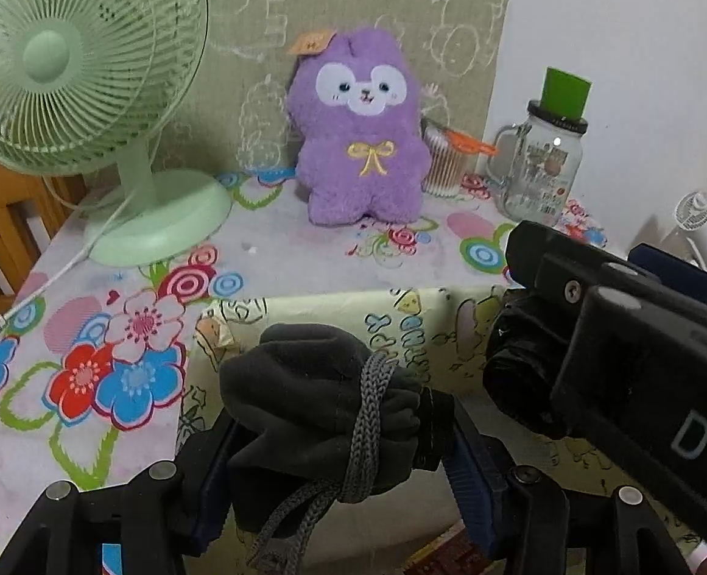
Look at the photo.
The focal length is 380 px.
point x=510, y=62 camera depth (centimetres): 40
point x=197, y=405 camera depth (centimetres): 12
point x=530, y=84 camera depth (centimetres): 42
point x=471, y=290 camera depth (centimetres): 17
